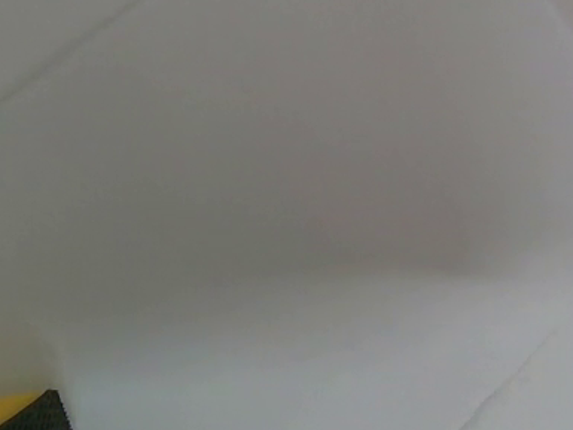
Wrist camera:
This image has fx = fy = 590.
Question: For this image, determine the depth of pixel (521, 171). Measure in cm. Answer in a sentence.
Answer: In camera coordinates, pixel (521, 171) has a depth of 14.6 cm.

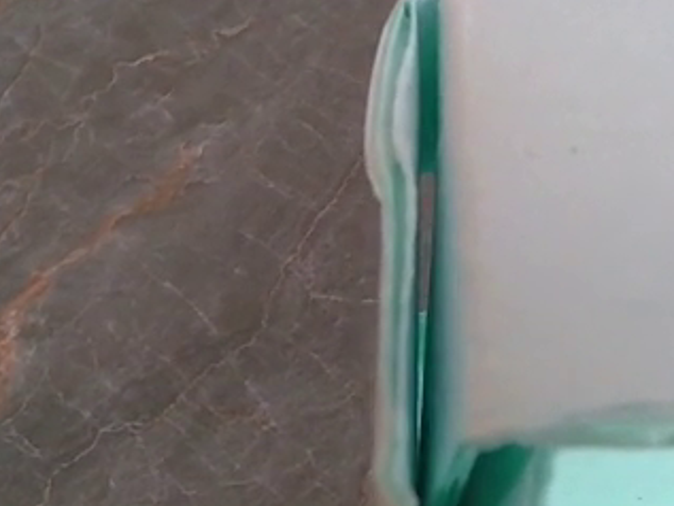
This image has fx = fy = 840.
Question: For this image, determine the depth of pixel (262, 18). Measure in cm. Answer in a sentence.
Answer: In camera coordinates, pixel (262, 18) has a depth of 29.2 cm.

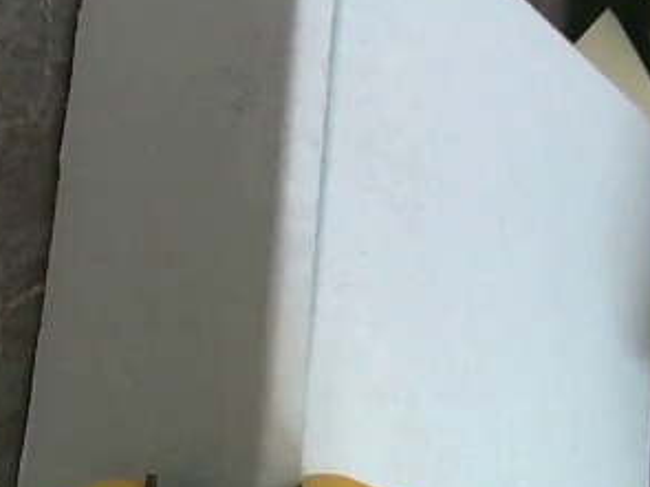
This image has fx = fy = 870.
Question: For this image, determine the depth of pixel (609, 336). Measure in cm. Answer in a sentence.
Answer: In camera coordinates, pixel (609, 336) has a depth of 18.6 cm.

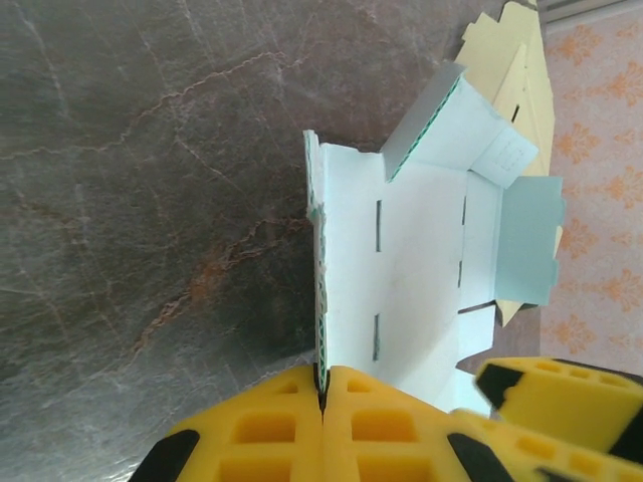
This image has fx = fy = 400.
Question: For this image, determine the depth of pixel (125, 345). Measure in cm. Answer in a sentence.
Answer: In camera coordinates, pixel (125, 345) has a depth of 10.9 cm.

